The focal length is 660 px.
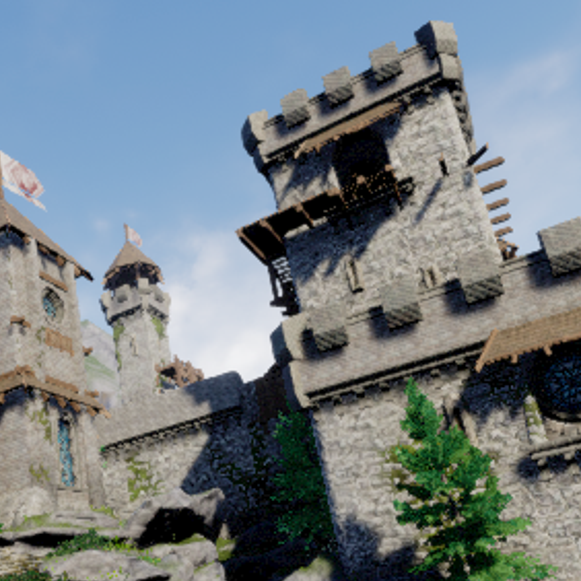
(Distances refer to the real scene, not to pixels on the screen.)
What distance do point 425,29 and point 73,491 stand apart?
30.0 metres

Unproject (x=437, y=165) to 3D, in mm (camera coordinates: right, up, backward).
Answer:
(7001, 5807, -37216)

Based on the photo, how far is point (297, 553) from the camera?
3616 cm

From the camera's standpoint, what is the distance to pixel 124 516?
4418 cm

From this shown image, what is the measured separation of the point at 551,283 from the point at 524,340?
251 centimetres

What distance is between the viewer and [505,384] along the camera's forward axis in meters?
26.8

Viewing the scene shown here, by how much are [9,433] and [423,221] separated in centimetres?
2334

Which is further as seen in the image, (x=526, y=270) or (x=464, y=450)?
(x=526, y=270)

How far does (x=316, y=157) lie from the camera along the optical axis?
39.9m

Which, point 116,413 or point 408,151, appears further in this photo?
point 116,413

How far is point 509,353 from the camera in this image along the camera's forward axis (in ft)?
85.6

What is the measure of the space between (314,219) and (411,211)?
5016mm

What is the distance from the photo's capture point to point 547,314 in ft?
88.4

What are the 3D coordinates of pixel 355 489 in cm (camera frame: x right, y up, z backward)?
(266, -823, -2708)

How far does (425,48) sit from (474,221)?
9992mm

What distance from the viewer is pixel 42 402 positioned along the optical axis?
3135 centimetres

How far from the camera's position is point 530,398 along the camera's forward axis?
26172 mm

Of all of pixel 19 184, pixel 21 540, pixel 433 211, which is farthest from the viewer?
pixel 19 184

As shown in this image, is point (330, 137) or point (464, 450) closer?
point (464, 450)

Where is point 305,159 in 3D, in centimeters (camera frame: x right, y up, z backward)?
(52, 692, -3995)

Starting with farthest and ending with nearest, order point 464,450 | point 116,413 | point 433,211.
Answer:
point 116,413, point 433,211, point 464,450

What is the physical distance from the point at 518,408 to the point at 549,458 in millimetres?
2103

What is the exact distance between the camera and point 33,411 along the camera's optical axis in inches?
1212
